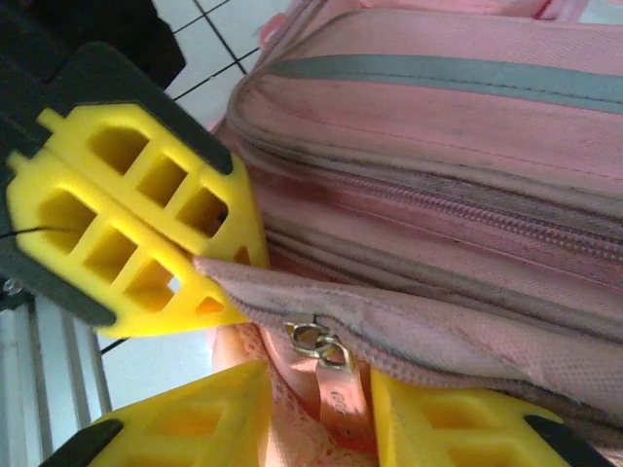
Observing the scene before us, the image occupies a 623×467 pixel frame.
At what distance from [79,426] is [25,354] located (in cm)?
8.2

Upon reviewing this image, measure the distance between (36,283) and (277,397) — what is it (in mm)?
61

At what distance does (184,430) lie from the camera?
0.236 feet

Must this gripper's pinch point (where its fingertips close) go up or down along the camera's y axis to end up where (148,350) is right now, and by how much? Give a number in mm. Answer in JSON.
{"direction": "down", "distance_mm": 43}

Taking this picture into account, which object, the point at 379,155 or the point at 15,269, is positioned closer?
the point at 15,269

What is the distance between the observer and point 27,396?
0.27 metres

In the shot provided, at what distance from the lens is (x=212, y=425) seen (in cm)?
7.2

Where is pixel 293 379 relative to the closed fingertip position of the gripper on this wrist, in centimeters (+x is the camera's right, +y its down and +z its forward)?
(-0.6, 0.0, 0.1)

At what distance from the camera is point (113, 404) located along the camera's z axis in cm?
25.2

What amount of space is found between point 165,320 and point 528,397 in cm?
8.0

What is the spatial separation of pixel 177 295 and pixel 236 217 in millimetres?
24

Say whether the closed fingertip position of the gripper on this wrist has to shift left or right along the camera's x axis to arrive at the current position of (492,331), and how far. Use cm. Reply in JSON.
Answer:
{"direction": "right", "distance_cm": 3.2}

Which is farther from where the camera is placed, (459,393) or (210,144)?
(210,144)

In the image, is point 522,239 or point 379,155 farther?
point 379,155

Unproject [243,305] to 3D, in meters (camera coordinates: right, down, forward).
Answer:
(-0.016, 0.016, 0.089)

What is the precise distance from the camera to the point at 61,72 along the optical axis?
0.08 m

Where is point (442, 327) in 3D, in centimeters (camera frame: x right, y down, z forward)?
(2.5, 1.7, 7.2)

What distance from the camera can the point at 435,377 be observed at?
74 millimetres

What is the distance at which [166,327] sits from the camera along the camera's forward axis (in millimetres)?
94

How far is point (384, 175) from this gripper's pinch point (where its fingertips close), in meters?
0.07

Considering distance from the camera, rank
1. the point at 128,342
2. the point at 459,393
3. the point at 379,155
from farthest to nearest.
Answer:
the point at 128,342 → the point at 379,155 → the point at 459,393

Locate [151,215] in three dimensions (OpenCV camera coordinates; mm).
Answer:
(-37, -5, 89)

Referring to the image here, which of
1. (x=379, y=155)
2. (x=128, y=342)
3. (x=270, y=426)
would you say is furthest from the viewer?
(x=128, y=342)

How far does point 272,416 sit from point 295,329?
0.03 m

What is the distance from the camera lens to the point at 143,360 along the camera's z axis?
0.854 ft

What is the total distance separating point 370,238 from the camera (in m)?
0.11

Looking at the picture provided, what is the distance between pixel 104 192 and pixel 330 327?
58 mm
